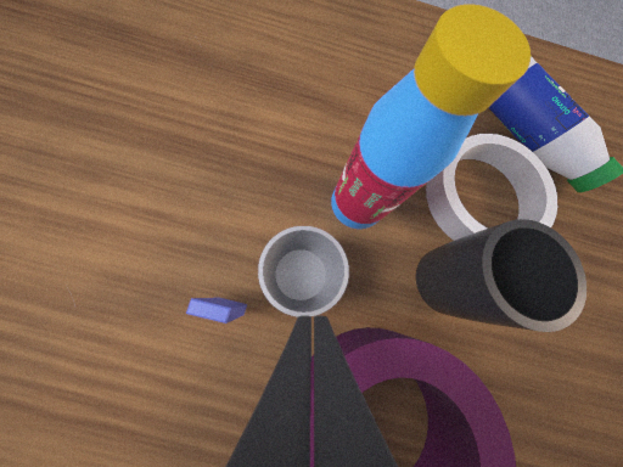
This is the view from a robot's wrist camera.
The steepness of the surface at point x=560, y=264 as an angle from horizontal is 90 degrees.
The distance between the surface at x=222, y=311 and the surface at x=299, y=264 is 2.7 inches.
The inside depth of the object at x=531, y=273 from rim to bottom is 2.5 inches.
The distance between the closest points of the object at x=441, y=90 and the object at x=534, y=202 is 1.5 inches.
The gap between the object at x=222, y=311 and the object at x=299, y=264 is 0.6 inches.
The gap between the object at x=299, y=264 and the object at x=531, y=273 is 2.4 inches.
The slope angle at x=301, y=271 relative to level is 0 degrees.
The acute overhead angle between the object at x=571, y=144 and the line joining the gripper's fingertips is 55 degrees.
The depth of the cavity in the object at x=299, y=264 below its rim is 1.3 inches.
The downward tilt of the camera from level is 75 degrees.
